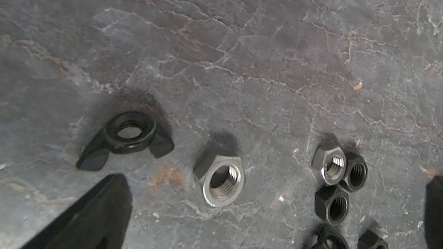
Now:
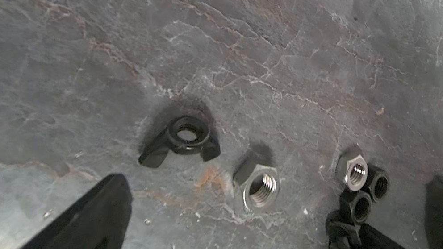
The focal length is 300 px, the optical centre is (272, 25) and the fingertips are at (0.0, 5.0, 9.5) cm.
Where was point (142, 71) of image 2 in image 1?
[72, 68]
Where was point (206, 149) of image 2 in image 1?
[154, 145]
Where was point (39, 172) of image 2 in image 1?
out of view
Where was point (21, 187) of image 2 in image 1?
out of view
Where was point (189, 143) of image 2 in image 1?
[129, 141]
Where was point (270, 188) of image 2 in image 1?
[235, 180]
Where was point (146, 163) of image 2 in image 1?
[85, 167]
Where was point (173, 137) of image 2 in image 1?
[111, 136]
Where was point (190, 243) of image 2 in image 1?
[149, 245]
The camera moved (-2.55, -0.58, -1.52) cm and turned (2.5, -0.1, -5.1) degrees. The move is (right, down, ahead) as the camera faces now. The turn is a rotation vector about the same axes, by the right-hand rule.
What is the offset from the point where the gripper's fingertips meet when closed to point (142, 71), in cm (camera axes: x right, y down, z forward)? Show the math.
Match in image 1: (72, 68)
Lens distortion: small
Without the rotation = (72, 68) rotated by (-2.5, 0.1, 5.1) degrees = (68, 63)
Parallax in x = 68 - 142 = -74 px
Pixels from centre = 68 - 272 = -204 px
Depth = (focal length * move right - pixels from centre * move ahead) / parallax = (300 * (-2.55) - (-204) * (-1.52)) / (-74) = (-765 - 310.08) / (-74) = -1075.08 / (-74) = 14.5 cm
Right of the camera = (x - centre x) * depth / focal length = (142 - 272) * 14.5 / 300 = -6.3 cm
Down from the camera = (y - centre y) * depth / focal length = (71 - 25) * 14.5 / 300 = 2.2 cm
Offset = (right, down, depth) - fingertips = (-6.3, 2.2, 14.5) - (0.0, 5.0, 9.5) = (-6.3, -2.8, 5.0) cm
Between the fingers? no
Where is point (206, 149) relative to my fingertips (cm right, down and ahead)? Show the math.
Match in image 1: (154, 145)
Lens distortion: small
Without the rotation = (154, 145) rotated by (-2.5, 0.1, 5.1) degrees = (142, 149)
Parallax in x = 142 - 206 = -64 px
Pixels from centre = 142 - 272 = -130 px
Depth = (focal length * move right - pixels from centre * move ahead) / parallax = (300 * (-2.55) - (-130) * (-1.52)) / (-64) = (-765 - 197.6) / (-64) = -962.6 / (-64) = 15.0 cm
Right of the camera: about -3.3 cm
Down from the camera: about 5.8 cm
Offset = (right, down, depth) - fingertips = (-3.3, 5.8, 15.0) - (0.0, 5.0, 9.5) = (-3.3, 0.8, 5.5) cm
Between the fingers? no
